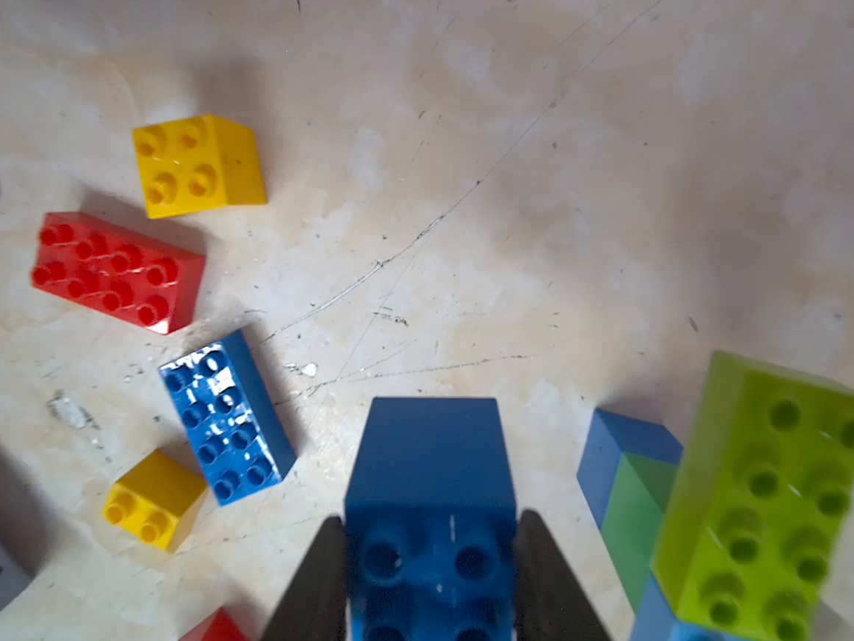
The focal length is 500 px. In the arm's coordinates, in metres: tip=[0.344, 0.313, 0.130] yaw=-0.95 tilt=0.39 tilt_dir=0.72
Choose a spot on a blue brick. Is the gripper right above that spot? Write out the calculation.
Blue brick: at (432, 525)
Where the gripper would land: (420, 552)
Gap right in the picture ≈ 0.002 m
Gap up in the picture ≈ 0.008 m
Picture right, in the arm's axes = (cos(yaw), sin(yaw)) = (cos(-0.95), sin(-0.95)) = (0.582, -0.813)
Picture up, in the arm's axes = (-sin(yaw), cos(yaw)) = (0.813, 0.582)
Move = gap right × picture right + gap up × picture up = 0.002 × (0.582, -0.813) + 0.008 × (0.813, 0.582) = (0.008, 0.003) m
Goal = tip + move = (0.344, 0.313) + (0.008, 0.003) = (0.352, 0.316) m
Distance to move = √(0.008² + 0.003²) = 0.009 m
Lined up (within 0.02 m)? 0.009 < 0.02, so yes
